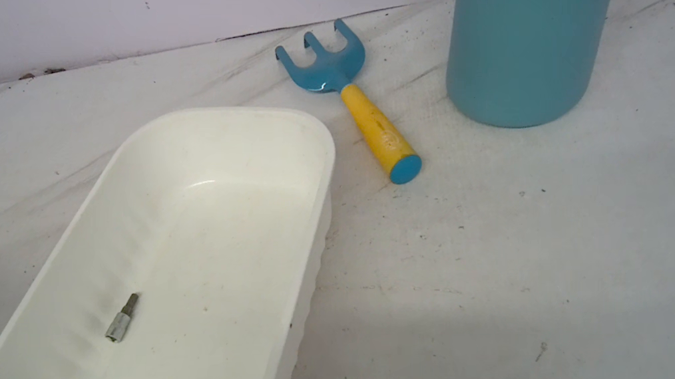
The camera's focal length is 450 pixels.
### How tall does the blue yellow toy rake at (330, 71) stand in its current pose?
1in.

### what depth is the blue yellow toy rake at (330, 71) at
16in.

